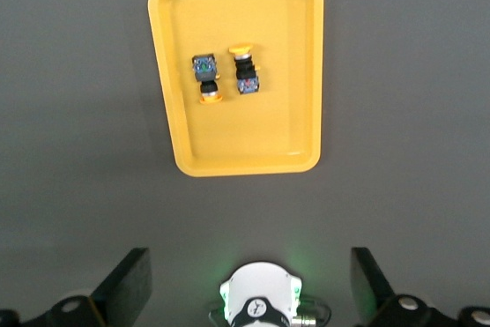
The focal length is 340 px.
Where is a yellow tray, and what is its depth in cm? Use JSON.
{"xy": [282, 130], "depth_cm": 63.4}
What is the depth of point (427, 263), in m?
0.784
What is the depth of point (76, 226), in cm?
72.0
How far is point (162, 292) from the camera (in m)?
0.807
